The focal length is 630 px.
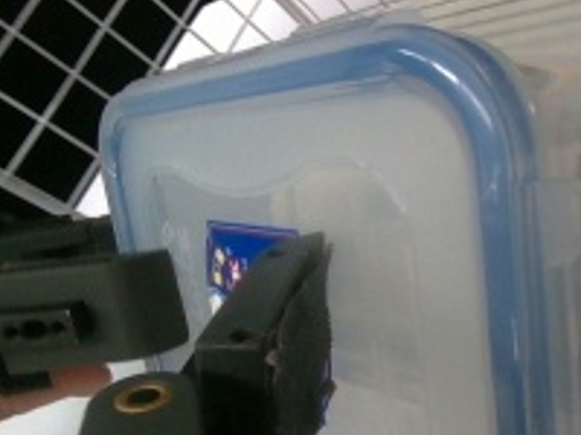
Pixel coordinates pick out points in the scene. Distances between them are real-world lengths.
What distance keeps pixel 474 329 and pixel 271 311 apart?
24mm

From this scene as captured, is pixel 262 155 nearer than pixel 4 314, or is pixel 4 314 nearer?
pixel 262 155

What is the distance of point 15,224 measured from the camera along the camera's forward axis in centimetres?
22.1

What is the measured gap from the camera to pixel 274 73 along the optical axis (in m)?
0.10

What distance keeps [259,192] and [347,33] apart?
0.04 metres

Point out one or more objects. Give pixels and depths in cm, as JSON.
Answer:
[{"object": "container", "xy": [382, 303], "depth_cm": 8.6}]

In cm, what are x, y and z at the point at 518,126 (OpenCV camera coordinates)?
(2.5, -1.0, 6.8)

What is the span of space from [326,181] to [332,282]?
15mm

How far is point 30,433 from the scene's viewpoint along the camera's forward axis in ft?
1.24

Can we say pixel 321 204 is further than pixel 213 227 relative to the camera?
No

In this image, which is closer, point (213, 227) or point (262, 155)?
point (262, 155)

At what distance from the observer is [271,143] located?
0.11 meters

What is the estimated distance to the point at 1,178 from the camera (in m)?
0.28

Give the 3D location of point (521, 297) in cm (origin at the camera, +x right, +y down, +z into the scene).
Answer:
(2.6, 0.9, 6.8)

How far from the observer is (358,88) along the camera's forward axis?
0.291 feet

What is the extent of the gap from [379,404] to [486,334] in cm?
2.3

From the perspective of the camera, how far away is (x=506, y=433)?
7.1 cm

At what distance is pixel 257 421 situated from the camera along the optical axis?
0.07 meters
